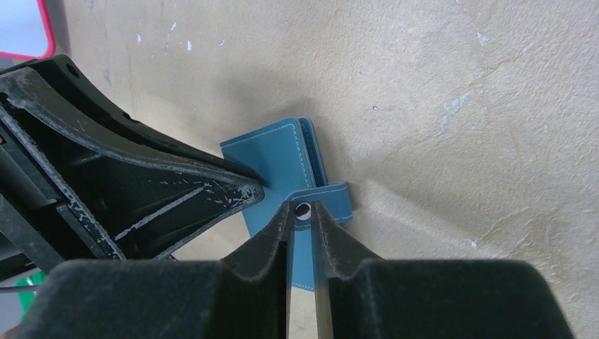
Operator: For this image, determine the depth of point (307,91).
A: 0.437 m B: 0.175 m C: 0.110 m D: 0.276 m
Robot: B: 0.175 m
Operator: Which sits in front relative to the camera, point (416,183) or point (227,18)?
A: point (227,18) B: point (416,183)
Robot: B: point (416,183)
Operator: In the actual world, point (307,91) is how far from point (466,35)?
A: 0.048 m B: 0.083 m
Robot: B: 0.083 m
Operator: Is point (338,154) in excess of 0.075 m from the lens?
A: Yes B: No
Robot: A: Yes
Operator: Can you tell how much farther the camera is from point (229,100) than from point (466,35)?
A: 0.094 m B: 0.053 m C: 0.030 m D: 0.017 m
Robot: A: 0.094 m
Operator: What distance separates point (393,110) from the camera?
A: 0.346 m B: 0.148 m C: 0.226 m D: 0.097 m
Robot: B: 0.148 m
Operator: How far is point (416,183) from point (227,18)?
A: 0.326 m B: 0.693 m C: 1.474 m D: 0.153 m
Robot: D: 0.153 m
